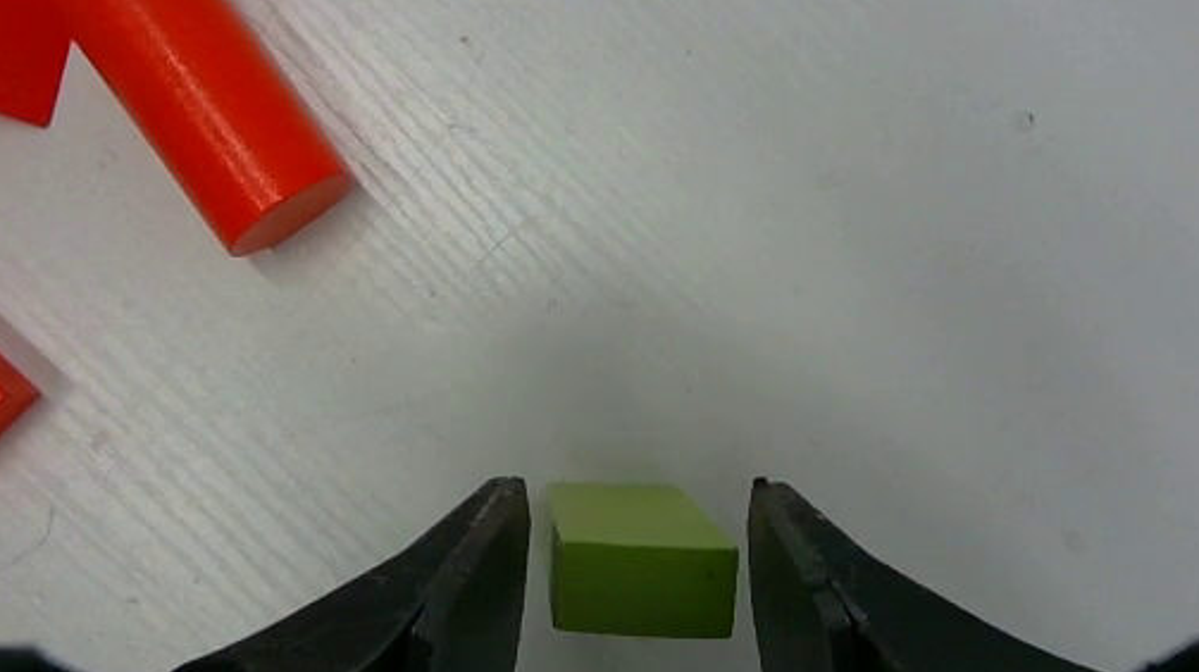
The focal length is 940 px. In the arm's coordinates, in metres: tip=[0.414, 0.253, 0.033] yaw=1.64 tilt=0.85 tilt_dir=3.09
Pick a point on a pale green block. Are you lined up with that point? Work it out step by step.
Pale green block: pixel (642, 558)
Where the gripper would land if lowered straight down: (633, 501)
Gap right in the image ≈ -0.001 m
Gap up in the image ≈ -0.004 m
Image right, in the arm's axes = (cos(yaw), sin(yaw)) = (cos(1.64), sin(1.64)) = (-0.069, 0.998)
Image up, in the arm's axes = (-sin(yaw), cos(yaw)) = (-0.998, -0.069)
Move = gap right × image right + gap up × image up = -0.001 × (-0.069, 0.998) + (-0.004) × (-0.998, -0.069) = (0.004, -0.001) m
Target = tip + move = (0.414, 0.253) + (0.004, -0.001) = (0.418, 0.252) m
Length of the move = √(0.004² + (-0.001)²) = 0.004 m
Lined up (within 0.02 m)? 0.004 < 0.02, so yes
